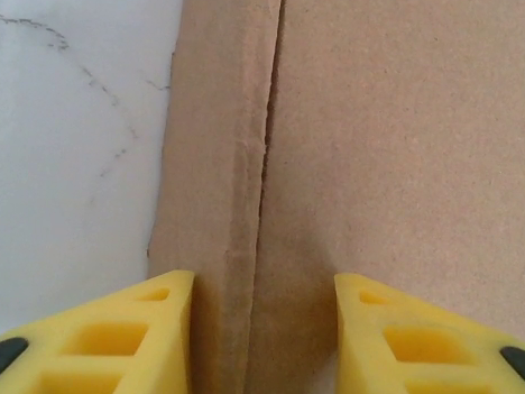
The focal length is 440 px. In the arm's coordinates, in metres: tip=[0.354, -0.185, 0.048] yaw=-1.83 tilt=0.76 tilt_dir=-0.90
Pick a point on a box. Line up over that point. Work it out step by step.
Box: pixel (441, 117)
Spot straight below the gripper: (256, 294)
Error right in the picture: about 0.065 m
Error up in the picture: about 0.046 m
Picture right, in the arm's axes = (cos(yaw), sin(yaw)) = (cos(-1.83), sin(-1.83)) = (-0.256, -0.967)
Picture up, in the arm's axes = (-sin(yaw), cos(yaw)) = (0.967, -0.256)
Move = error right * picture right + error up * picture up = 0.065 * (-0.256, -0.967) + 0.046 * (0.967, -0.256) = (0.028, -0.075) m
New position = tip + move = (0.354, -0.185) + (0.028, -0.075) = (0.382, -0.260) m
Length of the move = sqrt(0.028^2 + (-0.075)^2) = 0.080 m
Lined up before the move (within 0.02 m)? 0.080 >= 0.02, so no
